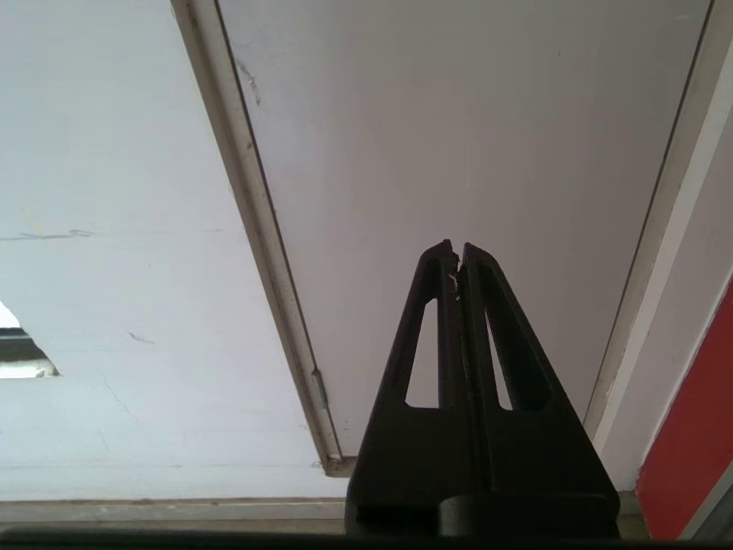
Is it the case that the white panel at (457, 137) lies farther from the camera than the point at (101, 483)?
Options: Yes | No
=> No
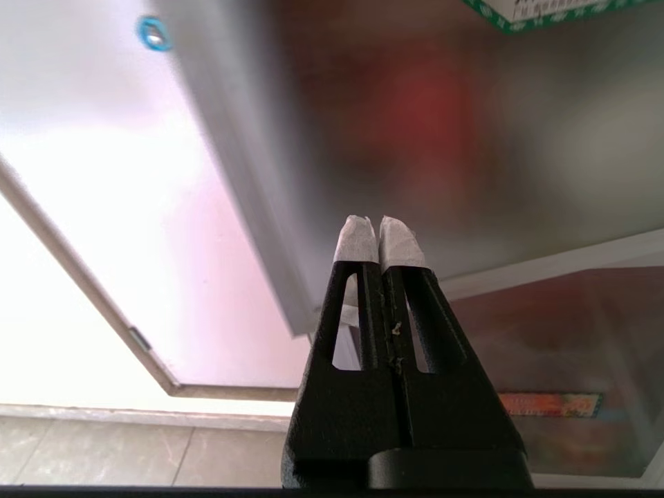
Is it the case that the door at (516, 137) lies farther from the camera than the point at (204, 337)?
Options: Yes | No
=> No
